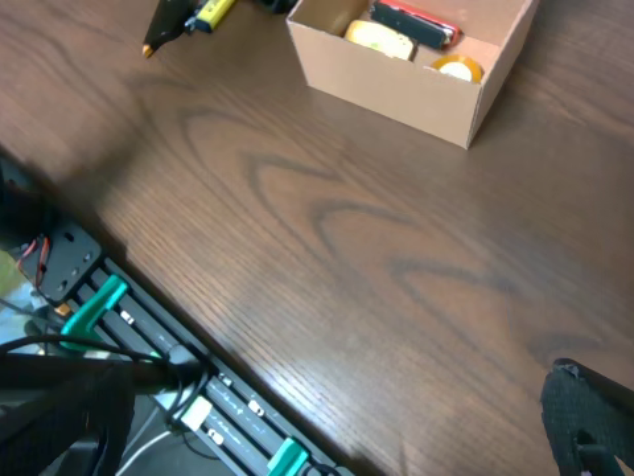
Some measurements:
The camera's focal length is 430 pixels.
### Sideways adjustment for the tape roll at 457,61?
Right: 126 millimetres.

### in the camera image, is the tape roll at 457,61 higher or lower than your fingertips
Higher.

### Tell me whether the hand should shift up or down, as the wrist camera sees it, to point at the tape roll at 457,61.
Up.

